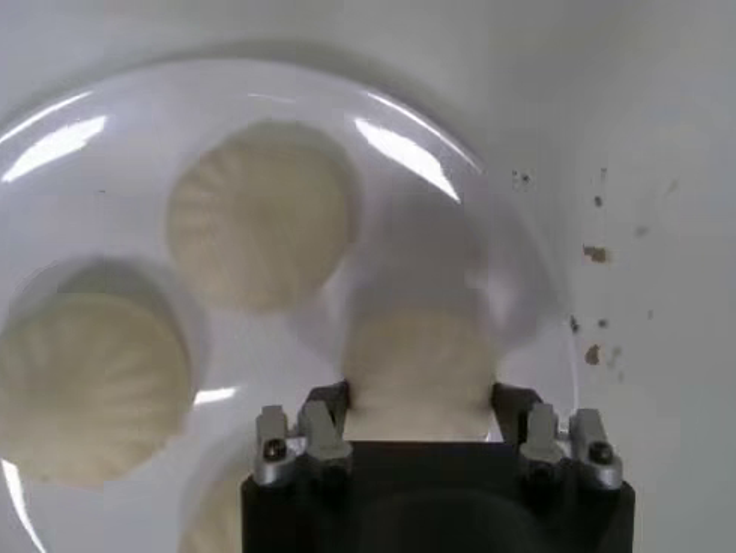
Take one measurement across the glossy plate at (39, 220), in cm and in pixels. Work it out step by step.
Physical size: about 18.1 cm
Edge pixels: (113, 79), (247, 456)
Apparent size = sqrt((247 - 113)^2 + (456 - 79)^2) = 400 px
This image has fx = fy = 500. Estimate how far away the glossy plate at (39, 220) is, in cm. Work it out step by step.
Depth = focal length * physical size / apparent size = 500 * 18.1 / 400 = 22.6 cm
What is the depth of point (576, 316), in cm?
27.1
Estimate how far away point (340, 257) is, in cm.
24.5
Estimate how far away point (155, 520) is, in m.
0.232
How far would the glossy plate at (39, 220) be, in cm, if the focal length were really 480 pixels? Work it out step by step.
Depth = focal length * physical size / apparent size = 480 * 18.1 / 400 = 21.7 cm
